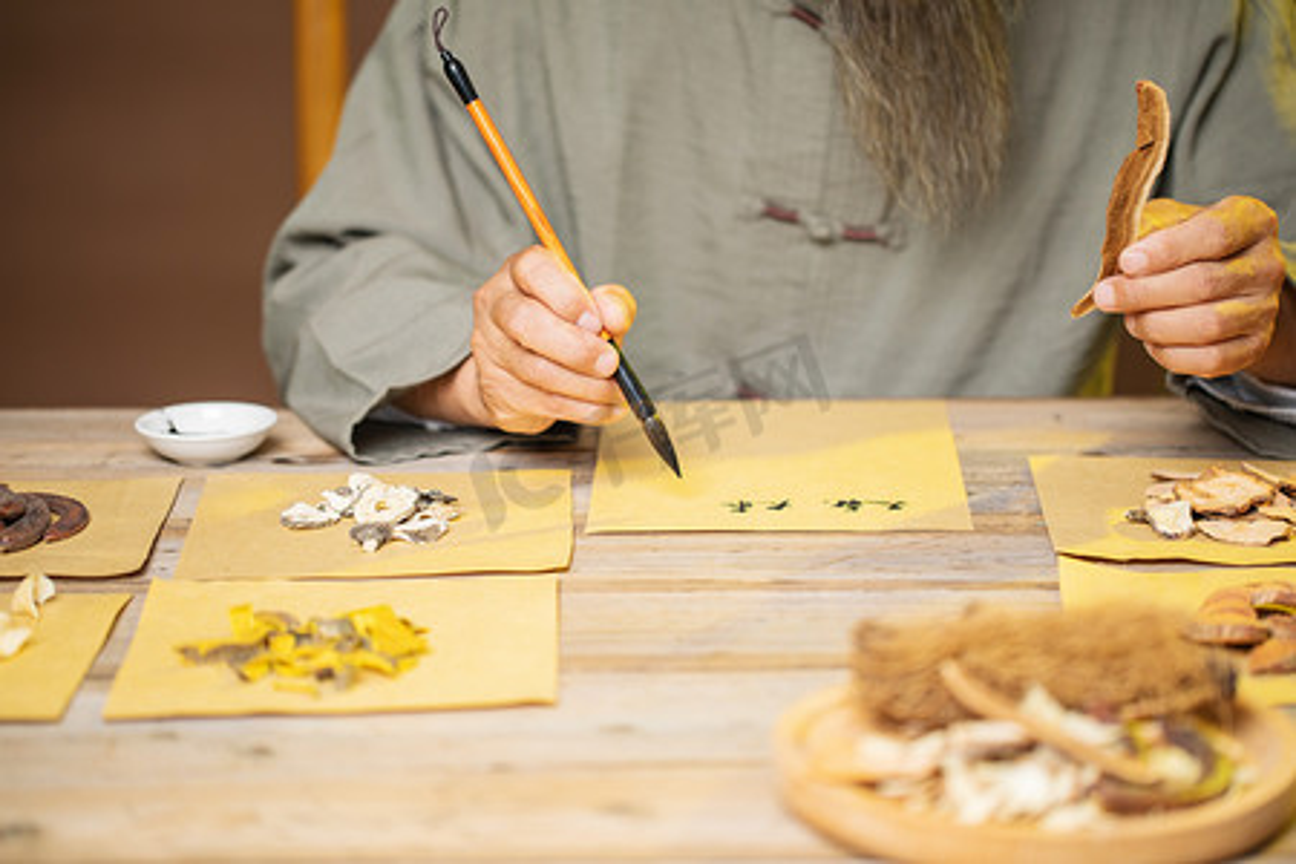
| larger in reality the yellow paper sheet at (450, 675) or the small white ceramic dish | yellow paper sheet |
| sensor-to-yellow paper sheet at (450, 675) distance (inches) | 36.9 |
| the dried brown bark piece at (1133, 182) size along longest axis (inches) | 4.6 |
